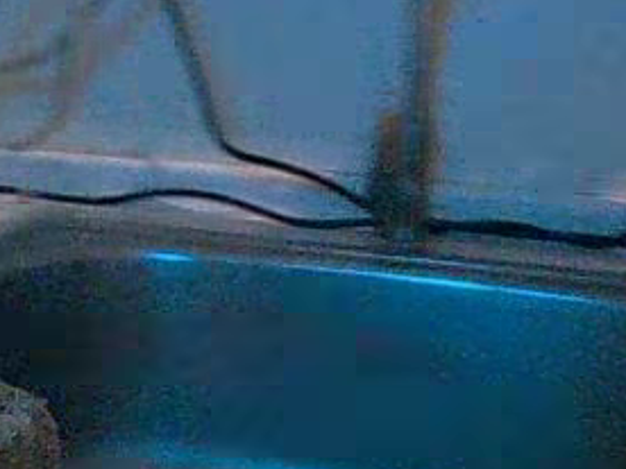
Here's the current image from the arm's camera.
Q: What distance is the spot at column 159, row 100 from the camera at?
A: 68.5cm.
Q: Measure the spot at column 110, row 168 to the spot at column 144, row 62, straight line.
A: 8.6cm.
Q: What's the depth of the spot at column 232, row 150 in this frame?
A: 67.0cm.
